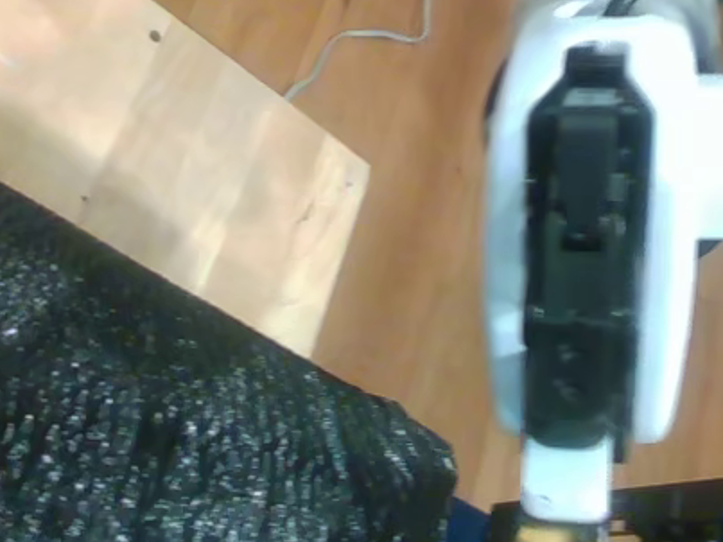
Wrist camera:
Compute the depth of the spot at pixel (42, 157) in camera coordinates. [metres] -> 0.633 m
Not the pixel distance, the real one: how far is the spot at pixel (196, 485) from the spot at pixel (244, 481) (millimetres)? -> 27 mm
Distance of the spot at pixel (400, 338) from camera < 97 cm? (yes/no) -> no
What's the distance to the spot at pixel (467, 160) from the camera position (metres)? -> 2.017 m
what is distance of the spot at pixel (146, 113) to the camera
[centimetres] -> 68.3 cm
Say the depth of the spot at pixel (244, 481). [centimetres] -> 55.4 cm
